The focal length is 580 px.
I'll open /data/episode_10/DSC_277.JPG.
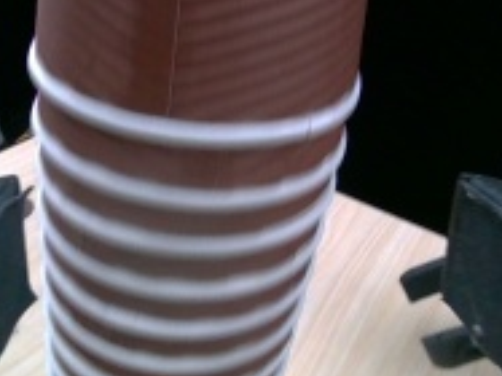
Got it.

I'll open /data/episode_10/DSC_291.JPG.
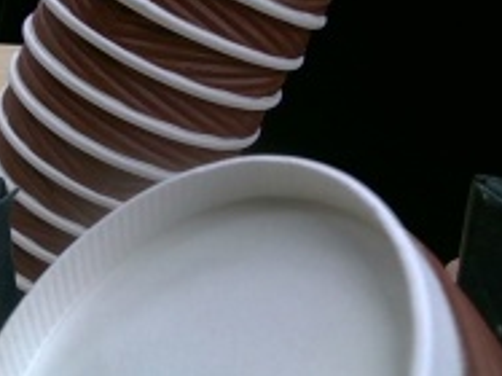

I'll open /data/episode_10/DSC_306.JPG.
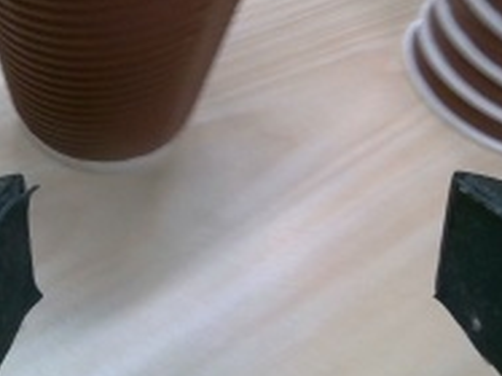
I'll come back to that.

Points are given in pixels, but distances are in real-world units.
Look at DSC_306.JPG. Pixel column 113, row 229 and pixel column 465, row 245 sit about twelve centimetres from each other.
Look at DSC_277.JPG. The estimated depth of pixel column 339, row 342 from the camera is forty-six centimetres.
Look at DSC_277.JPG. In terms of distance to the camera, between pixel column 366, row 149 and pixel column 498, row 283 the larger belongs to pixel column 366, row 149.
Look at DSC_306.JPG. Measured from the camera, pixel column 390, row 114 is twenty-four centimetres away.
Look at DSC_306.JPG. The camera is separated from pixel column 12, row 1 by thirteen centimetres.
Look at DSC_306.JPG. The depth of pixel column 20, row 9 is thirteen centimetres.
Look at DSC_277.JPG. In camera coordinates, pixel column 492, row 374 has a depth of forty-six centimetres.
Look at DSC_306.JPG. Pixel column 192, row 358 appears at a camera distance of seventeen centimetres.
